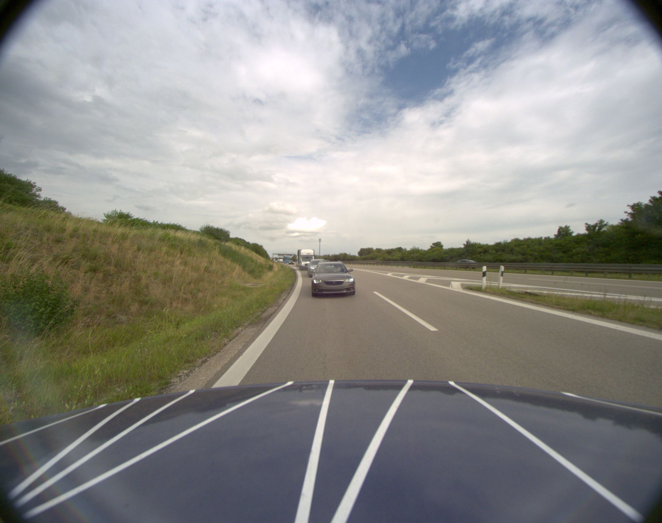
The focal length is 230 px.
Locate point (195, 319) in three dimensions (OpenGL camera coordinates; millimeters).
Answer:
(-4802, -1955, -8155)

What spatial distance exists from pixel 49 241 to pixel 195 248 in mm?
10732

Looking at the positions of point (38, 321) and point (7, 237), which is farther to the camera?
point (7, 237)

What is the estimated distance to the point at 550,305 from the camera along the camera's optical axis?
6985 mm

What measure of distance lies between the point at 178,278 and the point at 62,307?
6285 millimetres

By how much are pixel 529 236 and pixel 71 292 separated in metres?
56.4

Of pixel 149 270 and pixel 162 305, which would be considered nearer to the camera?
pixel 162 305

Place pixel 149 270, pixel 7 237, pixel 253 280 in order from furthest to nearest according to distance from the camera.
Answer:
pixel 253 280 > pixel 149 270 > pixel 7 237

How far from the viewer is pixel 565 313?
6140 mm

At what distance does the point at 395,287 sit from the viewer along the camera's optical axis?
12867 mm

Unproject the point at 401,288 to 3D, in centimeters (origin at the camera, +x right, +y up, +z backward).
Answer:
(375, -132, -1267)

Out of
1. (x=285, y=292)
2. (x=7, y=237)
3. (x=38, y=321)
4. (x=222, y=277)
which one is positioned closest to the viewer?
(x=38, y=321)

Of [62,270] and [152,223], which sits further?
[152,223]

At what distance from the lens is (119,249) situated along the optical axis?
1006cm

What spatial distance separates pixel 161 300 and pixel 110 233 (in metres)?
5.76

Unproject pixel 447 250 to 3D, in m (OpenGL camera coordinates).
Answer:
(28.05, 3.32, -56.61)

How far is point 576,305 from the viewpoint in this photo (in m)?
6.66

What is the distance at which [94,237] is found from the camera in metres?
9.98

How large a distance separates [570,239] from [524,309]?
40038 mm

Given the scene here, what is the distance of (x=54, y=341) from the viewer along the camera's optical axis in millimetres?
4686

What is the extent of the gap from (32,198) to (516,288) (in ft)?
198

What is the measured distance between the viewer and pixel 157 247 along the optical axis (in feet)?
42.3

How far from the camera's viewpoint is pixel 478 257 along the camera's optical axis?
153ft
